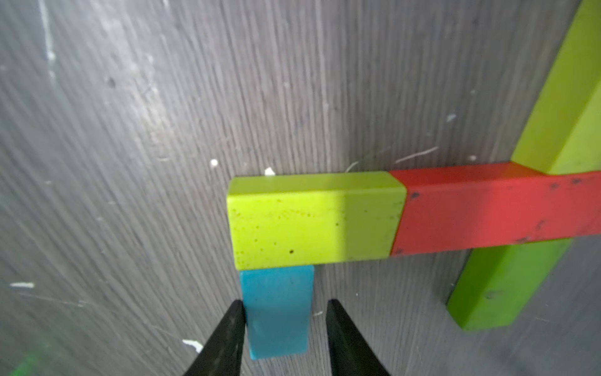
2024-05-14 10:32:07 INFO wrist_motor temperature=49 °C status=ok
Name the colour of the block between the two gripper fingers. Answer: blue
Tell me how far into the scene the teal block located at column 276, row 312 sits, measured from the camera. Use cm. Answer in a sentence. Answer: The camera is separated from the teal block located at column 276, row 312 by 8.8 centimeters.
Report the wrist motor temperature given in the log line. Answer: 49 °C
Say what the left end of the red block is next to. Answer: a lime green block
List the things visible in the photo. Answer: coloured blocks, gripper fingers, grey surface
